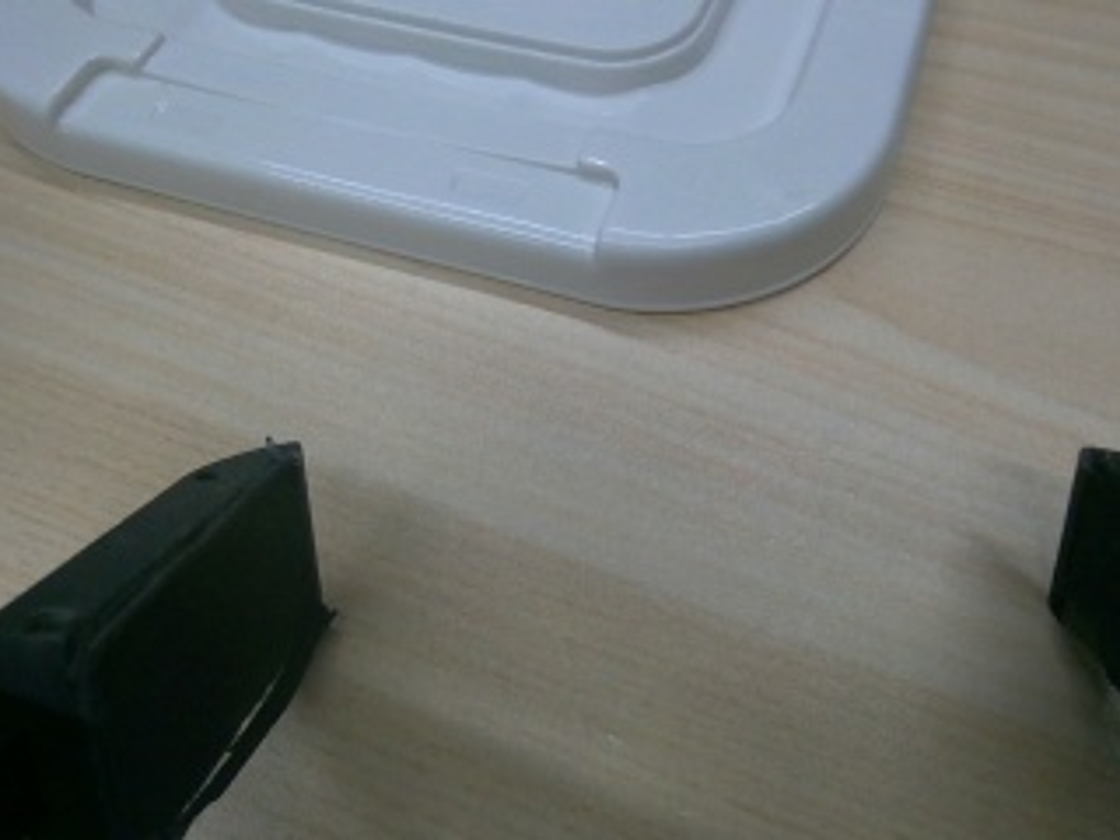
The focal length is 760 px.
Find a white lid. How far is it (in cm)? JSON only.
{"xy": [453, 141], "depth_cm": 12.1}
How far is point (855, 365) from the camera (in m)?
0.113
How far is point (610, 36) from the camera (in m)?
0.130
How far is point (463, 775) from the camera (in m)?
0.088
